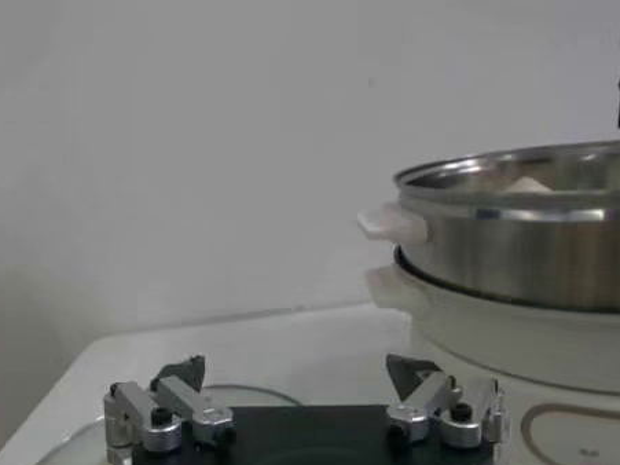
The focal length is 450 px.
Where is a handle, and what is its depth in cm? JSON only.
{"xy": [393, 223], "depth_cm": 35.4}
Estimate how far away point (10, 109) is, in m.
0.622
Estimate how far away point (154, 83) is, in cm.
61.8
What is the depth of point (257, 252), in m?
0.686
